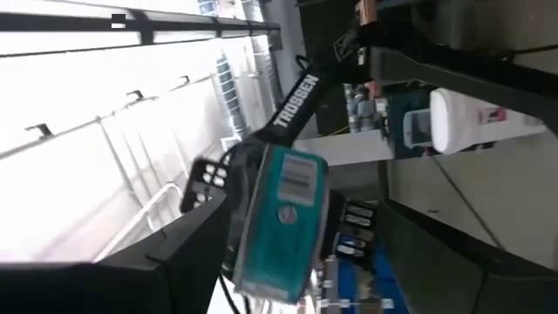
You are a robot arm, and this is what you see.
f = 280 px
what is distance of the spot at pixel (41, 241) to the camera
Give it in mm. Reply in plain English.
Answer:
In camera coordinates, the spot at pixel (41, 241) has a depth of 1906 mm.
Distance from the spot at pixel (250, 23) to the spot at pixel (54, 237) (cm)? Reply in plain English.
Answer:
distance from the spot at pixel (54, 237) to the spot at pixel (250, 23) is roughly 356.5 cm
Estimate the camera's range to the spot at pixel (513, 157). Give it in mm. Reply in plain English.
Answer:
The distance from the camera to the spot at pixel (513, 157) is 2128 mm.
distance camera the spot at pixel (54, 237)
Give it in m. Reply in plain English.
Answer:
The spot at pixel (54, 237) sits 1.984 m from the camera.
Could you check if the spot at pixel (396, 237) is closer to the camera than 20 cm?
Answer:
yes
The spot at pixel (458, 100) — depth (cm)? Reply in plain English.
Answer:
The camera sees the spot at pixel (458, 100) at a depth of 174.5 cm.
